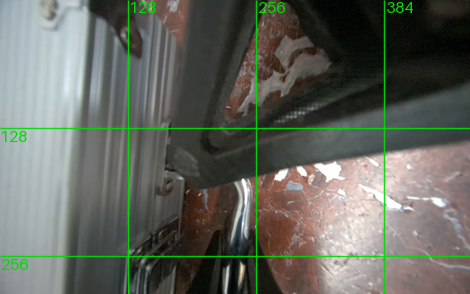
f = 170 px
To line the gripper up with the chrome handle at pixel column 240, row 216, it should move 3 mm to the right and 21 mm up.
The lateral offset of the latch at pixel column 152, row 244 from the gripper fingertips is 38 mm to the left.
